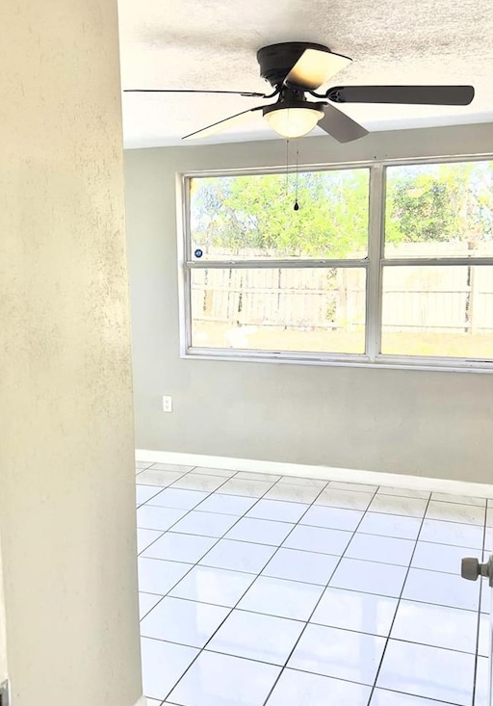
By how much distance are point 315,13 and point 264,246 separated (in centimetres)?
241

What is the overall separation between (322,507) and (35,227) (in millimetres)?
2929

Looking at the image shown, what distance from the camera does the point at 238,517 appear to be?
3.78 meters

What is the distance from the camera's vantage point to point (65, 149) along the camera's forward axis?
5.25 feet

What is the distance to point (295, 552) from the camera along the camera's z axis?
3.31 meters

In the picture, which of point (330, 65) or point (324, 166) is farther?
point (324, 166)

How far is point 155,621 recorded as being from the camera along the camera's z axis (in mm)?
2642

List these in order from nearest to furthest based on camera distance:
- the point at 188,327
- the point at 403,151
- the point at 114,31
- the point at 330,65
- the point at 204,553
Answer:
1. the point at 114,31
2. the point at 330,65
3. the point at 204,553
4. the point at 403,151
5. the point at 188,327

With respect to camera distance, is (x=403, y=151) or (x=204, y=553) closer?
(x=204, y=553)

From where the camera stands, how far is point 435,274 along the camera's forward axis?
414 centimetres

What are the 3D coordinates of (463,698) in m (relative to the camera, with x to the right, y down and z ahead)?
(0.76, 1.20, 2.16)

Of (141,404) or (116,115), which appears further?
(141,404)

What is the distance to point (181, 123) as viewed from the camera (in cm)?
386

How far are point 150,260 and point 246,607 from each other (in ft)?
9.06

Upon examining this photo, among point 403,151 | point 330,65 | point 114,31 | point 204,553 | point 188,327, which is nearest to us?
point 114,31

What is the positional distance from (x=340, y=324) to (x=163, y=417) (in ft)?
5.08

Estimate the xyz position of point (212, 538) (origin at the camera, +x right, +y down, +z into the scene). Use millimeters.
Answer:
(-191, 1041, 3475)

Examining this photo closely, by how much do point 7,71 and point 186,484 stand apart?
3.34 meters

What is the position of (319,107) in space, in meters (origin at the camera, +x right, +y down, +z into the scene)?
(0.28, -0.96, 2.46)

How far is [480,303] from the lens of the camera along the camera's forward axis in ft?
13.4

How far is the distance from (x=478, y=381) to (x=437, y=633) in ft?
6.22

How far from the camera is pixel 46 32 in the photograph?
1.51m

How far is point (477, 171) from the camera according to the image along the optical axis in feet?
13.0
